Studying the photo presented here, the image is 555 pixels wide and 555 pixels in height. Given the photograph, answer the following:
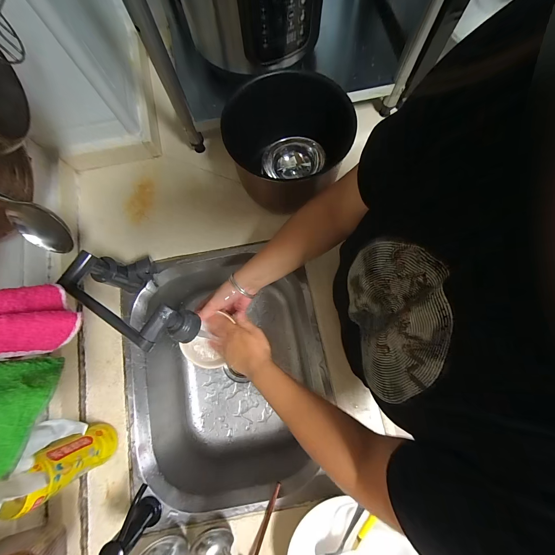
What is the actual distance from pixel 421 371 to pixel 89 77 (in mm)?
688

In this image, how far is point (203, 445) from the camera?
0.64m

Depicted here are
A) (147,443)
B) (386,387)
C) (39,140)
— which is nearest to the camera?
(386,387)

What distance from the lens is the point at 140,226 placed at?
61.5 centimetres

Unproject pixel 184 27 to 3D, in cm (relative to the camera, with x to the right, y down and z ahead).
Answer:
(-21.4, -57.2, 60.3)

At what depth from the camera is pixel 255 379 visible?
431mm

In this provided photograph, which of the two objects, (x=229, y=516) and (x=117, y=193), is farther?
(x=117, y=193)

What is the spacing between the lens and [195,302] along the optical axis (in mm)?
740

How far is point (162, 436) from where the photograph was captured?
0.56 m

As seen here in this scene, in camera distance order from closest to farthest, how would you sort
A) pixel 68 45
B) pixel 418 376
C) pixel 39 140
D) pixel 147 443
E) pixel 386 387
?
pixel 418 376, pixel 386 387, pixel 68 45, pixel 147 443, pixel 39 140

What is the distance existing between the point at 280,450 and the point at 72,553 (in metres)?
0.41

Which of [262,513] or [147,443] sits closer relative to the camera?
[262,513]

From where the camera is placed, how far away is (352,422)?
1.181ft

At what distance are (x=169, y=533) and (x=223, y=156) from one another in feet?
2.50

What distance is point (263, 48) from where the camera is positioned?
1.605 feet

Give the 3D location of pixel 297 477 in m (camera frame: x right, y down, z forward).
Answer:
(0.037, 0.373, 0.491)

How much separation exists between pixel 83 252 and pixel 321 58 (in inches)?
30.21

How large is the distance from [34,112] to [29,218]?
28.8cm

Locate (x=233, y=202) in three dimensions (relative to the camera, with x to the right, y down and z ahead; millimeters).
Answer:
(-102, -174, 611)

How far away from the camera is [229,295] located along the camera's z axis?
0.48 m

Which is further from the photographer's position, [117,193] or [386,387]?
[117,193]

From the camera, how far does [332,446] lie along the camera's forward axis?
1.068 ft

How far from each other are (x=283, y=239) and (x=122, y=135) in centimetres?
47.2
